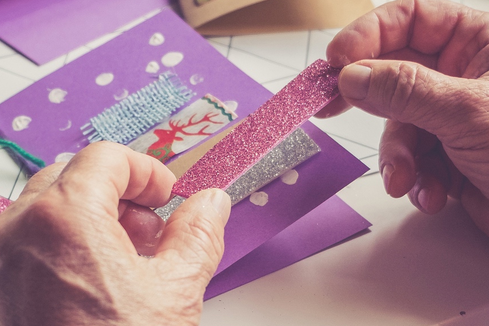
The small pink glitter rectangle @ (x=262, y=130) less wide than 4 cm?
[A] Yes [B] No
A
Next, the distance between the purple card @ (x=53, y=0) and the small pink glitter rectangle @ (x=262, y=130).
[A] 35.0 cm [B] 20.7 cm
B
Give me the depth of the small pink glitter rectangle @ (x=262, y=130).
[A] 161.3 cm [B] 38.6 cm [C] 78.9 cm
B
